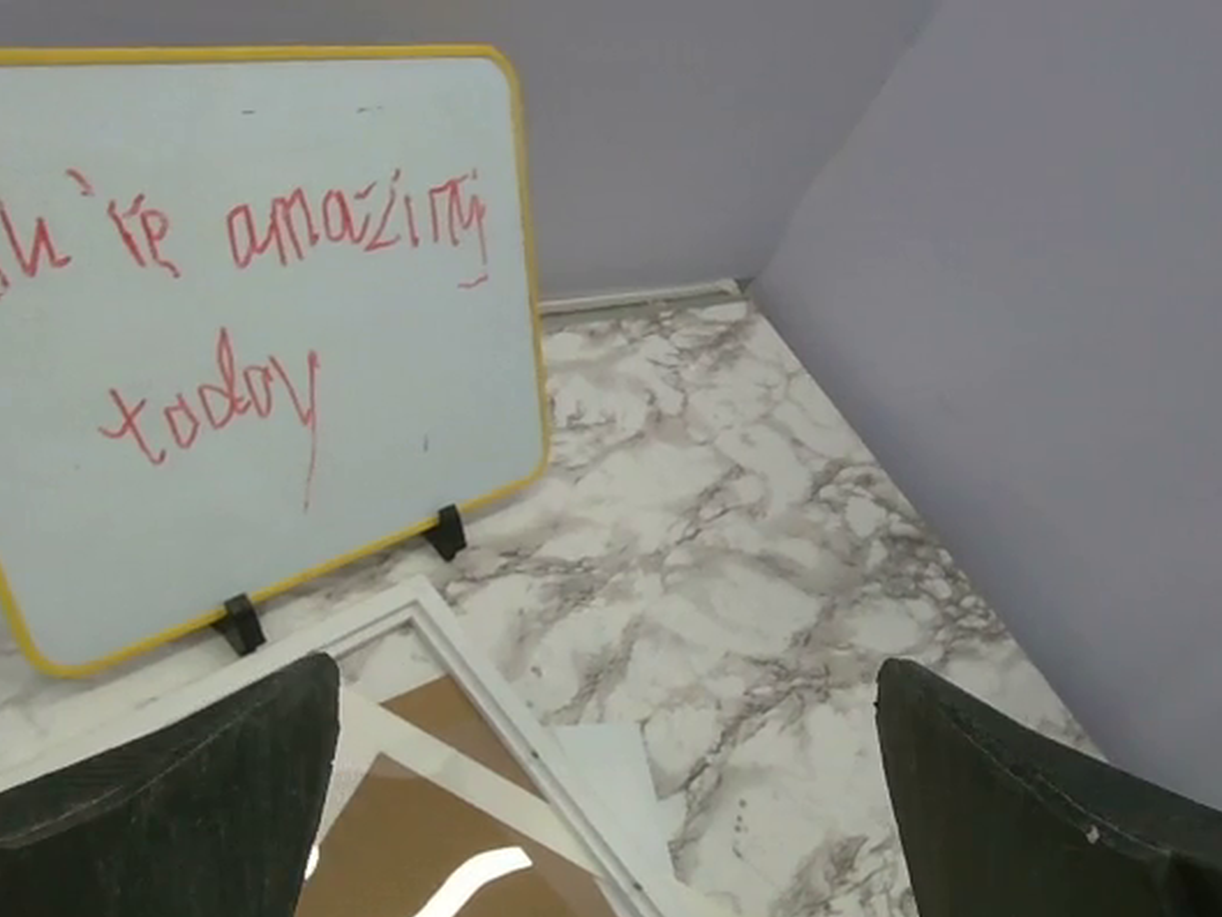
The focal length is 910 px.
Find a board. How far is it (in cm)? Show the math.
Pixel: (220, 287)
Opposite edges: (220, 49), (225, 598)
Size in the image = √((225 − 220)² + (598 − 49)²) = 549 px
Physical size ≈ 27.8 cm
Depth = focal length × physical size / size in the image = 910 × 27.8 / 549 = 46.1 cm
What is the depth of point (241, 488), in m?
0.498
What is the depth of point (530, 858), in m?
0.534
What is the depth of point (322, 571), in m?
0.553
